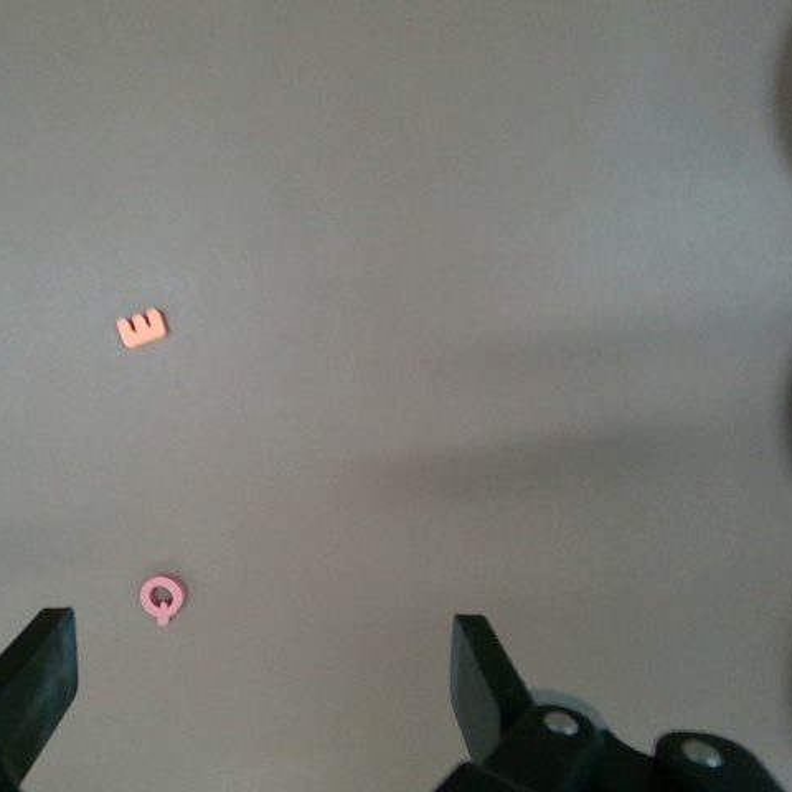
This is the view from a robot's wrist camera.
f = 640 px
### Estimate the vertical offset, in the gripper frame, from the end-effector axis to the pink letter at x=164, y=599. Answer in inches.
The gripper's vertical error to the pink letter at x=164, y=599, expressed in its own frame, is 5 in down.

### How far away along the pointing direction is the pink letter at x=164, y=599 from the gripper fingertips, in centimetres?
32 cm more.

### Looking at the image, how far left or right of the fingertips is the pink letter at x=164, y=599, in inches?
Roughly 4 in to the left for the pink letter at x=164, y=599.

